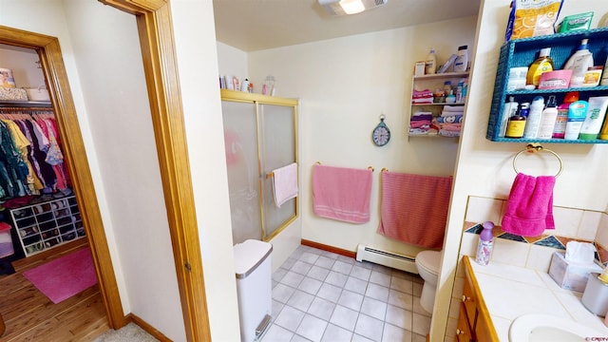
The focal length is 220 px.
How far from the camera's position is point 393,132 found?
2113mm

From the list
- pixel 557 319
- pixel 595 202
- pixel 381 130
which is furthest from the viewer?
pixel 381 130

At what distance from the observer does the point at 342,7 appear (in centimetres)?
150

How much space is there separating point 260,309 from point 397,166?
1715mm

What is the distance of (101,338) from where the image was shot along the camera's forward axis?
5.08 feet

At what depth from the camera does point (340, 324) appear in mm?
1722

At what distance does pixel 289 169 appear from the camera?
2.33m

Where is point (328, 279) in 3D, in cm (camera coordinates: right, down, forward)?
(24, 109, 221)

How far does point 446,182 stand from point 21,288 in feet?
13.0

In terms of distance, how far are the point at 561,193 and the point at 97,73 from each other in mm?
2386

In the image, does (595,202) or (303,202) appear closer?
(595,202)

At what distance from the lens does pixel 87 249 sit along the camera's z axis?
8.79 ft

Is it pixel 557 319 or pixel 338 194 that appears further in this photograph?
pixel 338 194

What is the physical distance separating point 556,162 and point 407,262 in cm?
158

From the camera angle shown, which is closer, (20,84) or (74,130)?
(74,130)

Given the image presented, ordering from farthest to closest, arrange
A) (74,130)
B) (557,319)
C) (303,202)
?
(303,202)
(74,130)
(557,319)

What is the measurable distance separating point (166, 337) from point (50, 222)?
243 centimetres

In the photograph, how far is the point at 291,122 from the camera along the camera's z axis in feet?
7.86

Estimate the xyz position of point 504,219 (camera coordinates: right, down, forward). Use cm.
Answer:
(95, 23, 104)

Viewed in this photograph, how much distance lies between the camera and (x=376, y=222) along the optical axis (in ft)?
7.80

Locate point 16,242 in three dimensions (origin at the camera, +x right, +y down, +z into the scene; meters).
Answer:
(-3.14, 0.78, 2.41)

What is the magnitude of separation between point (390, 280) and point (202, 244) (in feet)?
6.26

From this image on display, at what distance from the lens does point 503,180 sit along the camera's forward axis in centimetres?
108
